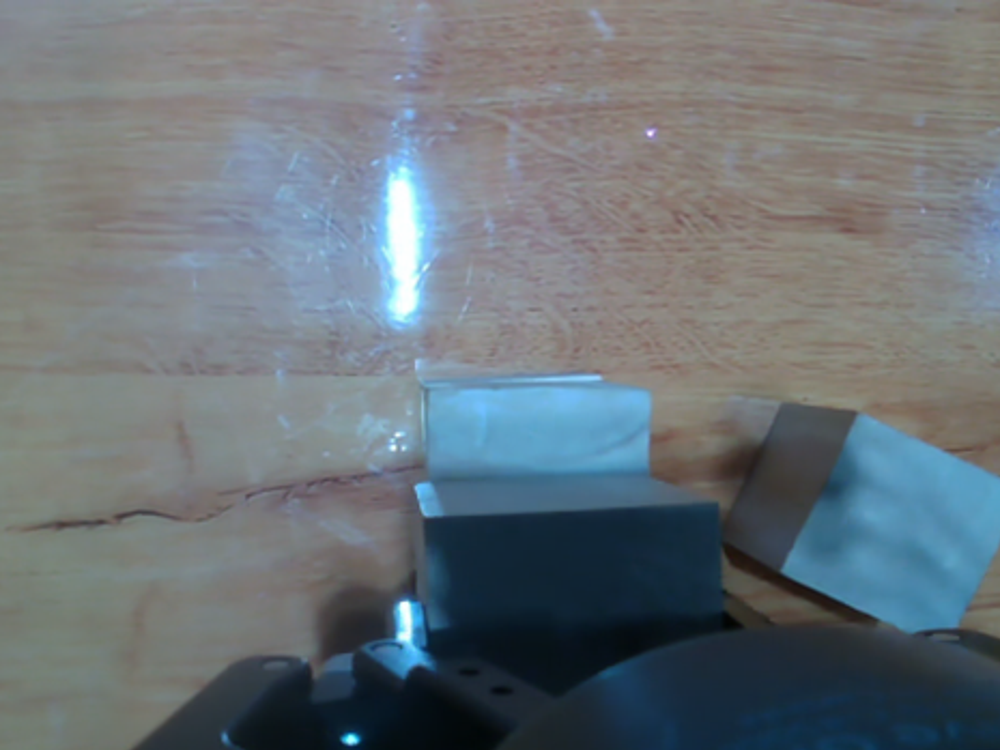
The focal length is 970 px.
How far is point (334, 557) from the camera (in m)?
0.371
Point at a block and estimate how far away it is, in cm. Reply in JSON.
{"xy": [867, 514], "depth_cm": 30.9}
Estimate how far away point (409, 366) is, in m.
0.368
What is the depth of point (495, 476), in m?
0.250
